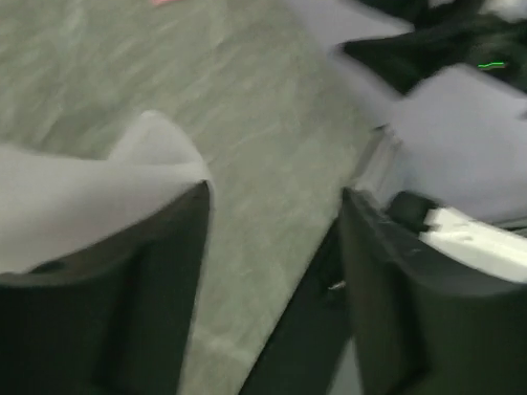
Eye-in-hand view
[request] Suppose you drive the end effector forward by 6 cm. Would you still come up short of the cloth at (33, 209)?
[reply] Yes
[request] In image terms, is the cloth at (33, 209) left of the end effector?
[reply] Yes
